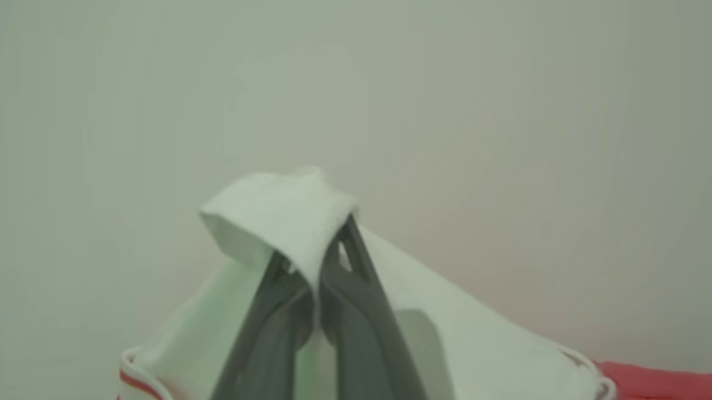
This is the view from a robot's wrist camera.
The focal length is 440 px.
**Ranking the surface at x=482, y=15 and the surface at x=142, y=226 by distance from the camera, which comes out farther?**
The surface at x=482, y=15

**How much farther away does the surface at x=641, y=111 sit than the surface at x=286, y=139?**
12.7 cm

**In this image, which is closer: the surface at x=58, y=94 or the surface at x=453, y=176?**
The surface at x=58, y=94

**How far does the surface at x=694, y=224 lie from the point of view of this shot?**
38.7 cm

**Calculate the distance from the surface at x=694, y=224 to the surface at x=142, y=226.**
42.9 cm

